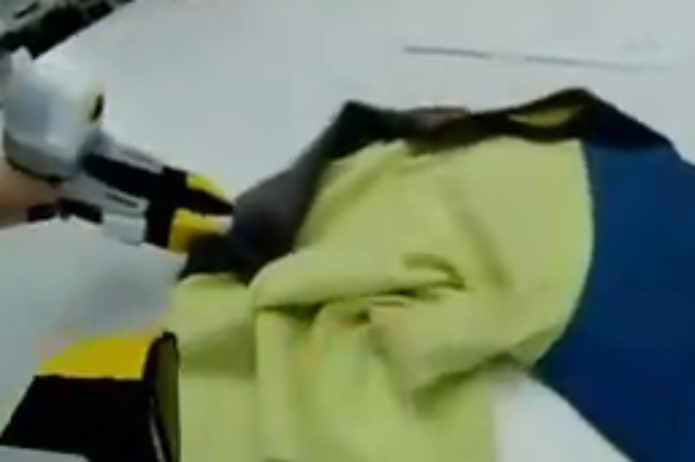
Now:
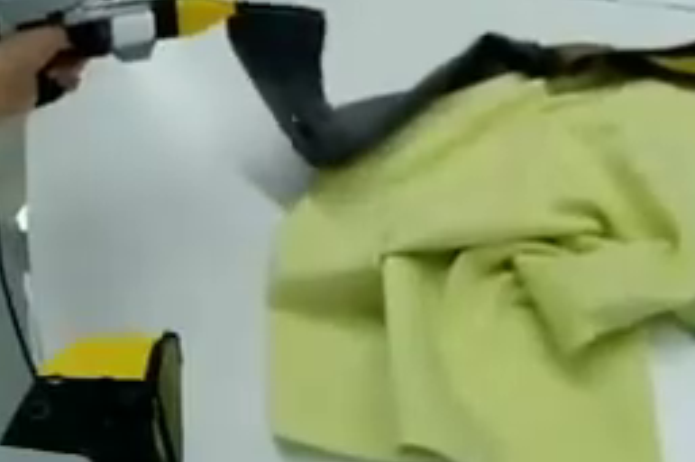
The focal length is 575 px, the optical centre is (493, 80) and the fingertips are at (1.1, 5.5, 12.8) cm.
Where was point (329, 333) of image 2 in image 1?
[213, 381]
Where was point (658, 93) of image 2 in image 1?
[510, 148]
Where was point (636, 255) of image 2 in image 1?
[476, 303]
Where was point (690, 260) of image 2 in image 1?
[524, 306]
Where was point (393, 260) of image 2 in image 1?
[264, 315]
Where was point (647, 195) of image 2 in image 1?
[490, 247]
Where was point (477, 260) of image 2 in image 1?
[337, 313]
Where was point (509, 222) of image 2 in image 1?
[363, 278]
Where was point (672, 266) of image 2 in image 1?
[506, 312]
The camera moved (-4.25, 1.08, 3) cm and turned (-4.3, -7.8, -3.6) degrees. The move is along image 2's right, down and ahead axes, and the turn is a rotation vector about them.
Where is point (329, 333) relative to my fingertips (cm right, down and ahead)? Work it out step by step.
Match in image 1: (213, 381)
Lens distortion: too large to triangulate
Depth by eye ≈ 26.9 cm
Right of the camera ≈ -8.5 cm
Down from the camera ≈ 13.1 cm
From the fingertips = (right, down, depth) - fingertips = (-8.5, 13.1, 26.9) - (1.1, 5.5, 12.8) = (-9.6, 7.6, 14.1) cm
Between the fingers? no
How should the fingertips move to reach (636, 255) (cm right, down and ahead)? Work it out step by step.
Match in image 1: (476, 303)
Lens distortion: too large to triangulate
Depth by eye ≈ 23.8 cm
Right of the camera ≈ 6.3 cm
Down from the camera ≈ 7.7 cm
From the fingertips = (right, down, depth) - fingertips = (6.3, 7.7, 23.8) - (1.1, 5.5, 12.8) = (5.2, 2.2, 11.0) cm
Between the fingers? no
